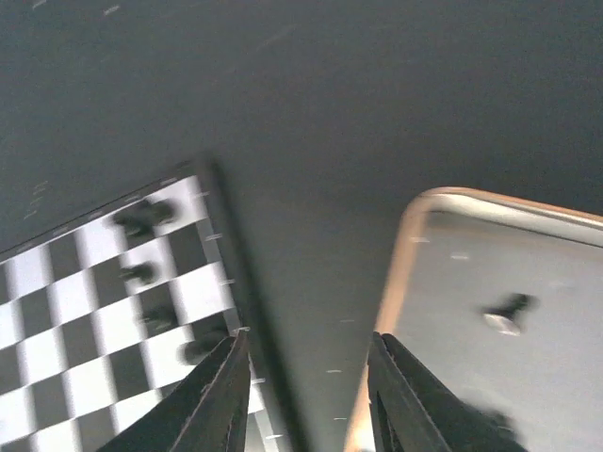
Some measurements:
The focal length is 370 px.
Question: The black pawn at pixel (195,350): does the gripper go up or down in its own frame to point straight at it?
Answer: Down

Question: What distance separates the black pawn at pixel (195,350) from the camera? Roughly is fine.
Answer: 9 inches

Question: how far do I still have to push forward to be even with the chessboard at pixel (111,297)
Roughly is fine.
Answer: 5 inches

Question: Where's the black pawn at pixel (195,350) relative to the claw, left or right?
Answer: Left

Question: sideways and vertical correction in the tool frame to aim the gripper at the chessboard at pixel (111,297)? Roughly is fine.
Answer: 5 inches to the left, 3 inches down

